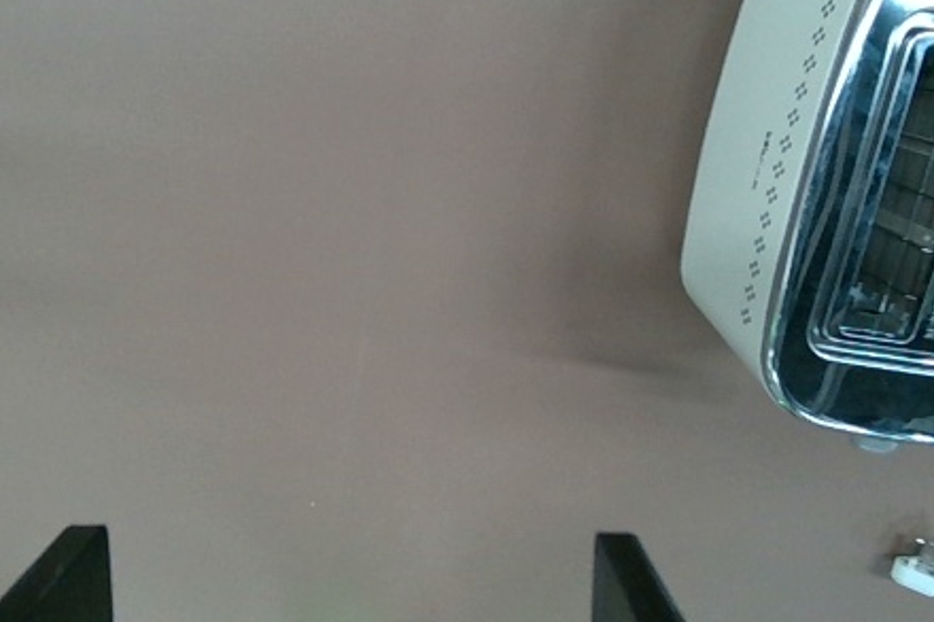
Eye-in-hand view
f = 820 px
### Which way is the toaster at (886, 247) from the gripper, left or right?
Right

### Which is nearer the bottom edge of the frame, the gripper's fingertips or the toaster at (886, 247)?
The gripper's fingertips

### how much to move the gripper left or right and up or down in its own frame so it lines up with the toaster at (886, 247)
Right 25.4 centimeters and up 3.2 centimeters

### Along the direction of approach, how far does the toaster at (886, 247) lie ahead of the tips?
25.4 centimeters

